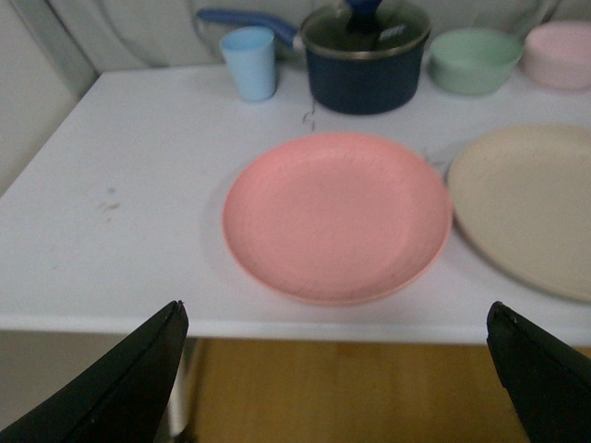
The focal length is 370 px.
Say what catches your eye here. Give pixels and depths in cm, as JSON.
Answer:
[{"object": "table", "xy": [112, 240], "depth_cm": 41.9}]

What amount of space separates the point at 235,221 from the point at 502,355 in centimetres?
32.1

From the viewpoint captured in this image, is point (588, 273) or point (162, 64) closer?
point (588, 273)

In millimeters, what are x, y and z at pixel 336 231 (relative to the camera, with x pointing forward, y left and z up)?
(394, -44, -4)

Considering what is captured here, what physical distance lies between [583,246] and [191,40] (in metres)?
0.611

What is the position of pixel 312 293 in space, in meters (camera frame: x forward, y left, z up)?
(0.335, -0.016, -0.061)

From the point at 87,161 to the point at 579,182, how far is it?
0.614 m

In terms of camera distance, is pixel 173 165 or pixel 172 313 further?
pixel 173 165

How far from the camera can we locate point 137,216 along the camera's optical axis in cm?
43.9

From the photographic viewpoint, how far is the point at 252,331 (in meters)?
0.328

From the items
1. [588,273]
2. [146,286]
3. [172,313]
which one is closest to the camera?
[172,313]

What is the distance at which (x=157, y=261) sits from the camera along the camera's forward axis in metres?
0.393

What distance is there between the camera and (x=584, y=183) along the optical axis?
0.384 meters

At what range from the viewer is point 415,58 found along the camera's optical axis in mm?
473

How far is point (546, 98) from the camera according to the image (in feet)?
1.644

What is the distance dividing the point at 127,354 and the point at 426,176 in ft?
1.199

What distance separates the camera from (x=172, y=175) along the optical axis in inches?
19.02

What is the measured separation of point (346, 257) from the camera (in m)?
0.369
